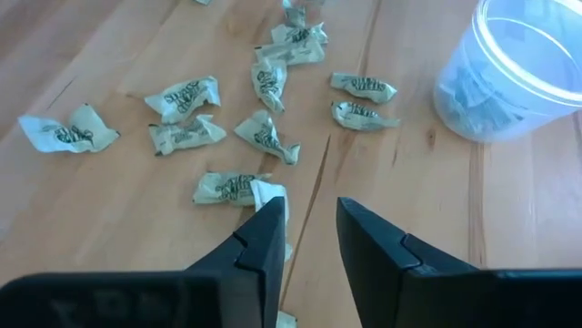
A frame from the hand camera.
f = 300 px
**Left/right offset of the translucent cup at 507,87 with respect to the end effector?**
Right 13.1 centimetres

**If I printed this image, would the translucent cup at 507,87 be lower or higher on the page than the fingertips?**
Higher

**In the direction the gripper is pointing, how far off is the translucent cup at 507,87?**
Roughly 9.9 centimetres

